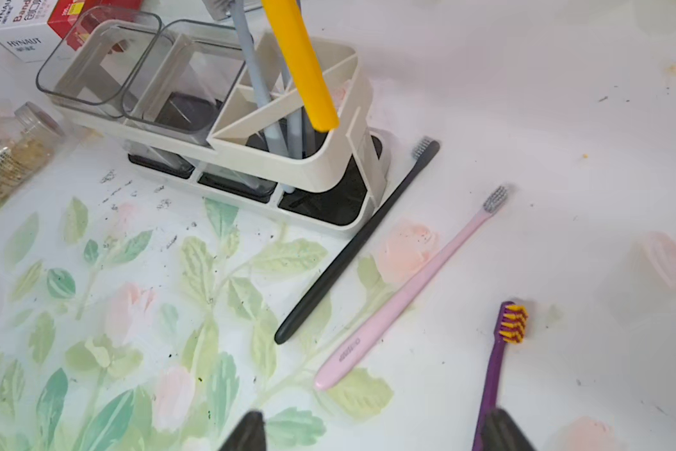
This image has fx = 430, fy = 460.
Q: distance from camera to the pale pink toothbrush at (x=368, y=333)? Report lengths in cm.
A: 29.6 cm
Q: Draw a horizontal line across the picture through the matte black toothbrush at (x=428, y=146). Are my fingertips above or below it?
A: Below
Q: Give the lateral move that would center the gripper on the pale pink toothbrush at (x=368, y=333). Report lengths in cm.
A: 0.4 cm to the left
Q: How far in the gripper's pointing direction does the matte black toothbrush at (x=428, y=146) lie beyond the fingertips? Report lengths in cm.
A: 26.0 cm
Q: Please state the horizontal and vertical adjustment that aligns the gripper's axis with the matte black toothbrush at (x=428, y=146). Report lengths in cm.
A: 4.3 cm to the right / 4.4 cm down
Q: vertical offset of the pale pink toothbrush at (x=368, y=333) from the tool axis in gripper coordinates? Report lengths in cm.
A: 13.2 cm down
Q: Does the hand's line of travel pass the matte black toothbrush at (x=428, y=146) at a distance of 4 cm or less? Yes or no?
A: No
